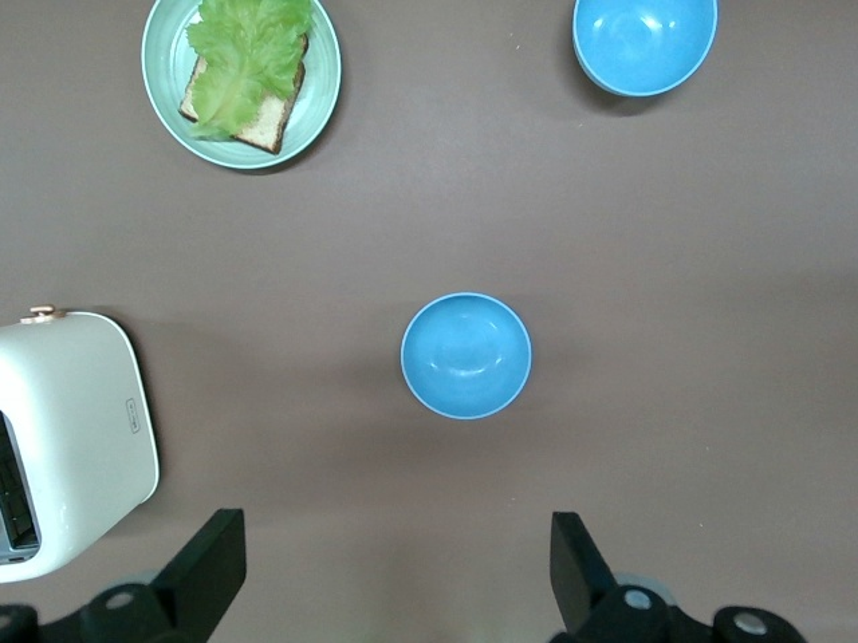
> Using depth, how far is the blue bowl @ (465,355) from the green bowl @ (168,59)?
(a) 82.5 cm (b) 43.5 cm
(b) 43.5 cm
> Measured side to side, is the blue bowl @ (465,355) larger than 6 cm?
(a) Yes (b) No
(a) Yes
